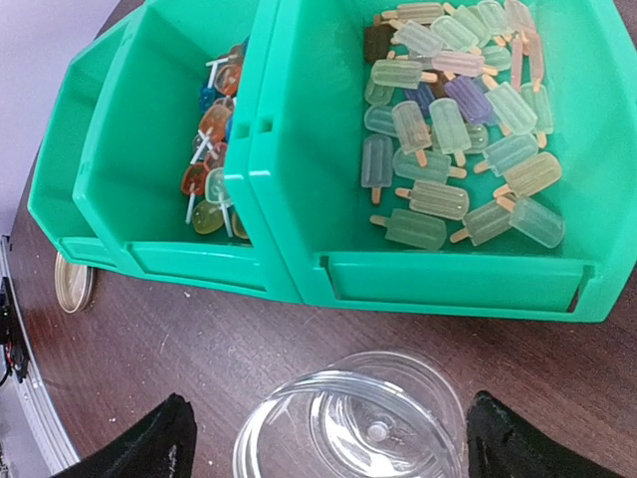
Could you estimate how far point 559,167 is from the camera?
12.3 cm

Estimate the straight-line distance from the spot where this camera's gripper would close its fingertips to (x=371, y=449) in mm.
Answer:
76

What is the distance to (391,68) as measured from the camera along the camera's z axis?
0.159 m

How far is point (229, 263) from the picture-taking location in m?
0.144

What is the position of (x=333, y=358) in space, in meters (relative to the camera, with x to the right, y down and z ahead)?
(0.005, 0.061, 0.162)

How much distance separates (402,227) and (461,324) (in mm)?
52

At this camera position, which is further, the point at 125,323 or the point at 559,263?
the point at 125,323

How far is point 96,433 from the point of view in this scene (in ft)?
0.798

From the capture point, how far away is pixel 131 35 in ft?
0.544

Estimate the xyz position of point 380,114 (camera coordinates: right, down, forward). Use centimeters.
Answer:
(2.9, -6.2, 16.2)

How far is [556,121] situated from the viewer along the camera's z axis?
0.122 metres

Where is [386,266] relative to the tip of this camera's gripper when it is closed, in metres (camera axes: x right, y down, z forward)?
(0.020, -0.045, 0.020)

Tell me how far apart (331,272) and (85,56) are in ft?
0.908

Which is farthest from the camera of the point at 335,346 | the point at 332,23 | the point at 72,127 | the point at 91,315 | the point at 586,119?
the point at 91,315

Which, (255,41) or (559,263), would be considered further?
(255,41)

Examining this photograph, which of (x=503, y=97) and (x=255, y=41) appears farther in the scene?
(x=503, y=97)

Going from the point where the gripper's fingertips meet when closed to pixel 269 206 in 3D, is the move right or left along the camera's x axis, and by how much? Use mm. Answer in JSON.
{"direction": "left", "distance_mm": 19}

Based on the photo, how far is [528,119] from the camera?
13.1cm

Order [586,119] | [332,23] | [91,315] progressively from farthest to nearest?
[91,315], [332,23], [586,119]

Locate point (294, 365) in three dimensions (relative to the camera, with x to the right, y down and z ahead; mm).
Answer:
(-16, 68, 170)

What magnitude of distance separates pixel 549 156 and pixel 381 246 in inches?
3.58

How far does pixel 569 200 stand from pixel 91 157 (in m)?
0.232

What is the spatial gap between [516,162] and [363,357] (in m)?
0.116

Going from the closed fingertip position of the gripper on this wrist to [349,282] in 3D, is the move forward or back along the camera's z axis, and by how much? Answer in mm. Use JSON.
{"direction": "forward", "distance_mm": 30}

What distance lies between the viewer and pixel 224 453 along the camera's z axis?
0.180 m

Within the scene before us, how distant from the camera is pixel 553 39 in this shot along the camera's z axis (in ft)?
0.355

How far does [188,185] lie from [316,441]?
6.73 inches
